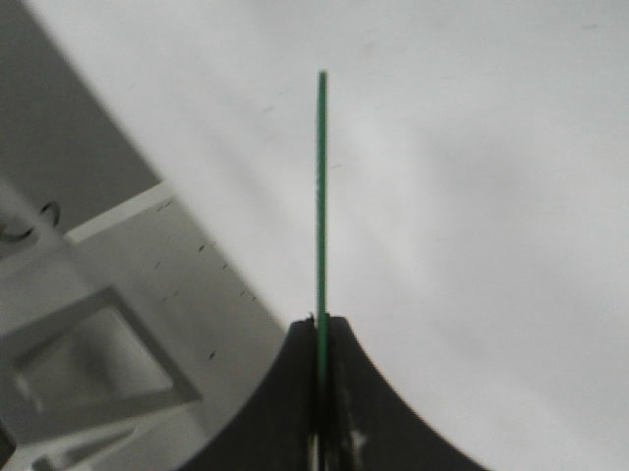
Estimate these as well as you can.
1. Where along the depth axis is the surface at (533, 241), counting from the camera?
19 centimeters
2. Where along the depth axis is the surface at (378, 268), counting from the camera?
21 centimeters
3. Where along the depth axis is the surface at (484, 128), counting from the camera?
19 centimeters
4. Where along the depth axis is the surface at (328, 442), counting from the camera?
10 centimeters
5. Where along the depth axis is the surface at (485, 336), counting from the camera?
20 centimeters
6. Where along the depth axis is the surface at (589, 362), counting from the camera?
18 centimeters
